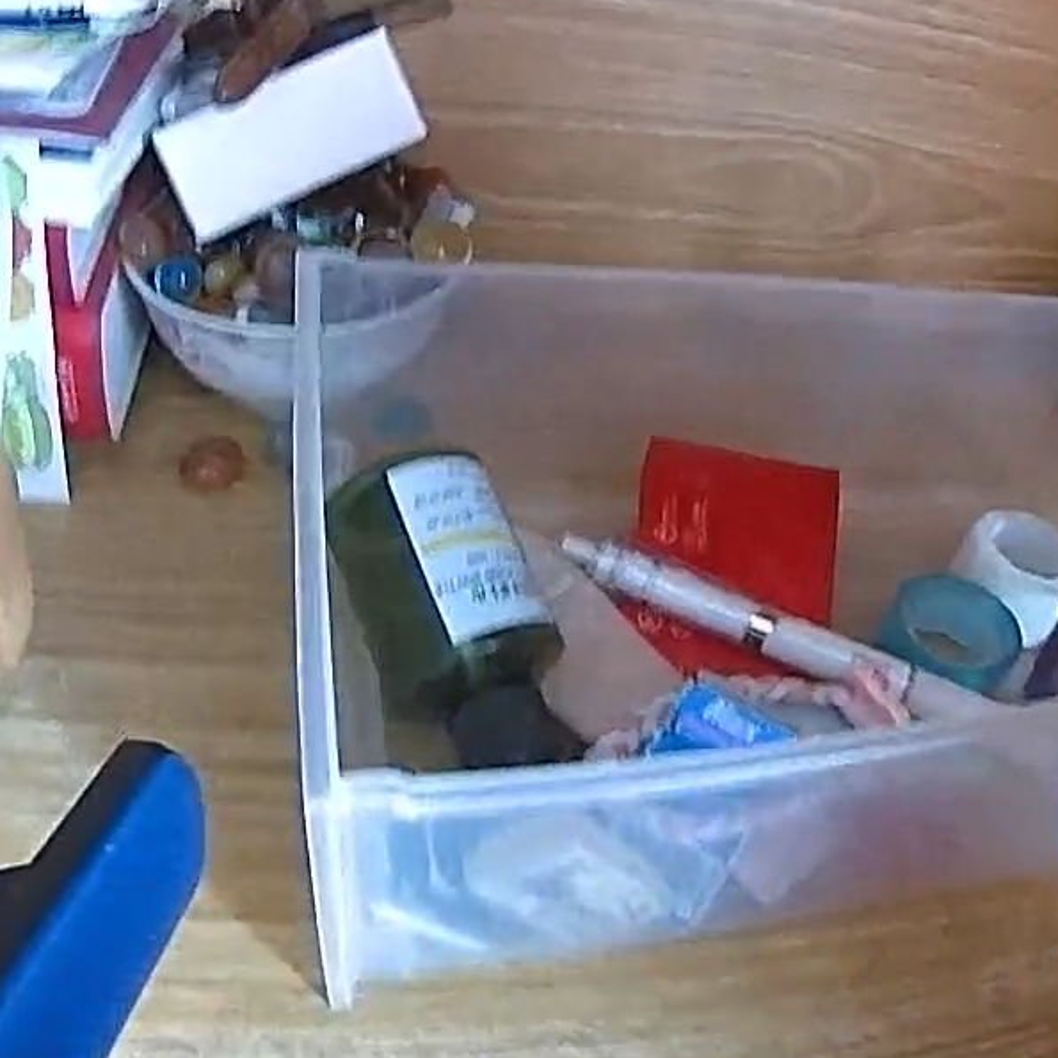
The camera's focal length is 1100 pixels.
For a narrow frame that holds only half the photo, left or right, which half should go in so the tape roll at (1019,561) is excluded?

Left

If the camera had to face away from the tape roll, which way would it rotate, left or right?

Left

In the picture, if the dark green bottle at (457,626) slid a little to the right, would the sideways gap between the dark green bottle at (457,626) and the red packet at (753,521) widen?

No

Which has fewer pixel columns between it and the image's left edge: the dark green bottle at (457,626) or the red packet at (753,521)?

The dark green bottle

